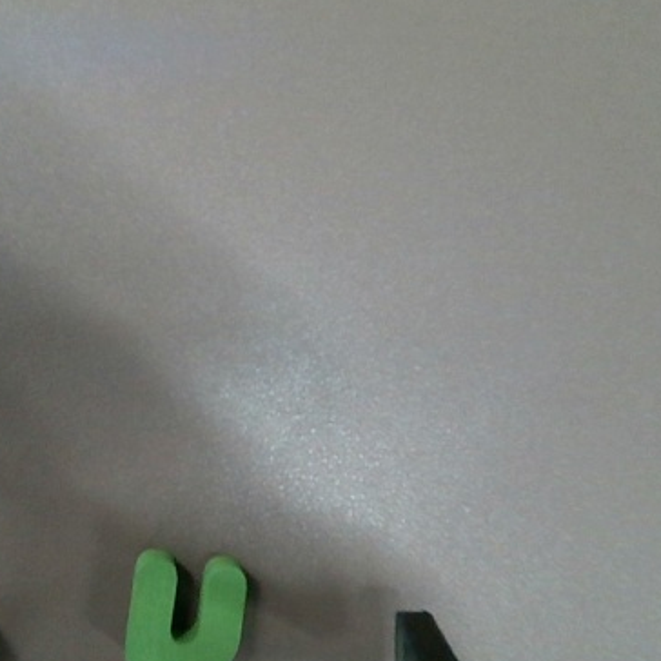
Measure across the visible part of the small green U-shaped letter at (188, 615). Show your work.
True span ~ 2.3 cm
Opposite edges: (131, 608), (243, 622)
Span in pixels = sqrt((243 - 131)**2 + (622 - 608)**2) = 113 px
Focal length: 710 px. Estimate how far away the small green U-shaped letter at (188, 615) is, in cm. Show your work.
Distance = focal length * true span / span in pixels = 710 * 2.3 / 113 = 14.5 cm
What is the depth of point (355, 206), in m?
0.152
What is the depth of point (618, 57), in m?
0.159
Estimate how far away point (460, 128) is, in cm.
15.4
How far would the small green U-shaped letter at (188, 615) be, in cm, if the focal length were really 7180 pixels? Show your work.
Distance = focal length * true span / span in pixels = 7180 * 2.3 / 113 = 146.1 cm
